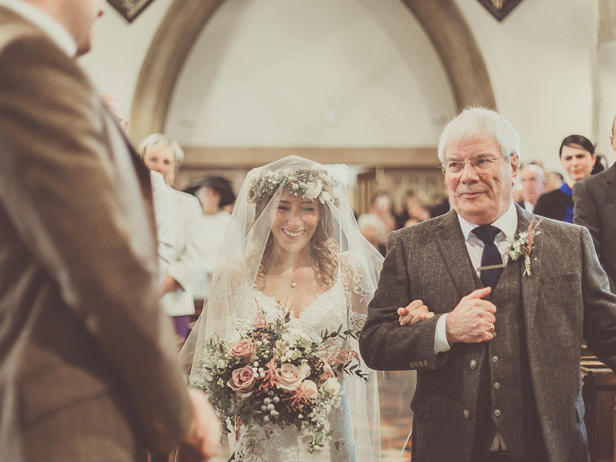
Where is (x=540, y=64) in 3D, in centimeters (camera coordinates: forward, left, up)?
(930, -339, 243)

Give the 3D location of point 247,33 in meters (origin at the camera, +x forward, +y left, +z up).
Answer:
(11.33, 1.09, 3.54)

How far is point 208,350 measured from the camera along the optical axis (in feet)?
9.24

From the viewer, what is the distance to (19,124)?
1.04 metres

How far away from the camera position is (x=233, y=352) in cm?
268

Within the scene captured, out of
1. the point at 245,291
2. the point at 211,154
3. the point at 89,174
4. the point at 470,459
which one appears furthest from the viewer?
the point at 211,154

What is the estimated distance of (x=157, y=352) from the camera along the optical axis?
1.12 metres

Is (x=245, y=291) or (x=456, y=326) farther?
(x=245, y=291)

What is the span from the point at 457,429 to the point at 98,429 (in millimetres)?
1449

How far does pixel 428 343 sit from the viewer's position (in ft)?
7.37

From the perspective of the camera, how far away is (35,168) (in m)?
1.03

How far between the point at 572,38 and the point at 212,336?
8037mm

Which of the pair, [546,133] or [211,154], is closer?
[546,133]

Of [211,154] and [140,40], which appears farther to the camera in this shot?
[211,154]

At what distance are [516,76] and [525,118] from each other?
2.13 ft

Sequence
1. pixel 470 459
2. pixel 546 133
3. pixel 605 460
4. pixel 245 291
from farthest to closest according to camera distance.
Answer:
pixel 546 133 → pixel 605 460 → pixel 245 291 → pixel 470 459

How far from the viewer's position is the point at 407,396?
329 cm

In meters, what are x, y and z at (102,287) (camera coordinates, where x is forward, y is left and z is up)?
(1.05, 0.34, -0.10)

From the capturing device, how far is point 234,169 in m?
11.6

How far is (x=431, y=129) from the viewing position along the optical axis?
1170cm

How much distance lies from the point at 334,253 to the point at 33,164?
2399 mm

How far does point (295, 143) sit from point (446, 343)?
31.5 ft

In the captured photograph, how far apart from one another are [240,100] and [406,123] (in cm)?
306
